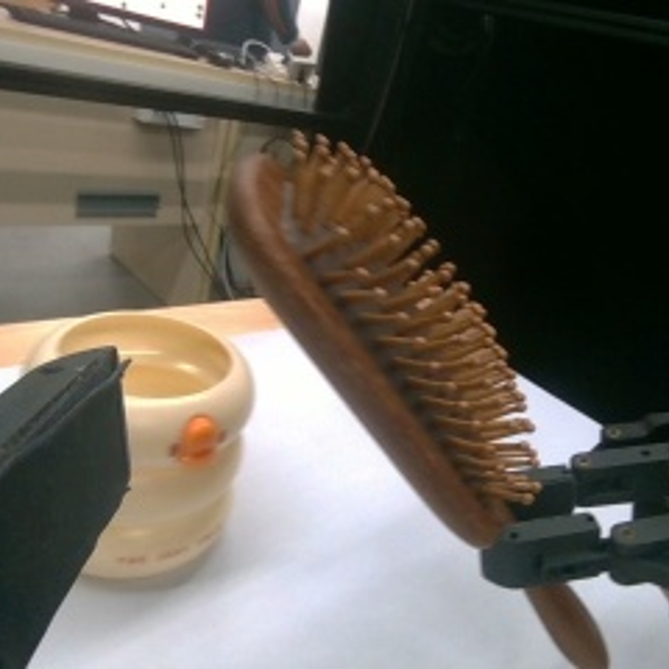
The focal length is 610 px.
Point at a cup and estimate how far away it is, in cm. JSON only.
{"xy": [188, 377], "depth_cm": 29.9}
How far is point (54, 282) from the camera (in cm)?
185.5
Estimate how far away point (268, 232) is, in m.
0.14
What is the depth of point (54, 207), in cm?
142.5
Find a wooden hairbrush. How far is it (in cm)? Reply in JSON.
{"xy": [386, 321], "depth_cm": 15.3}
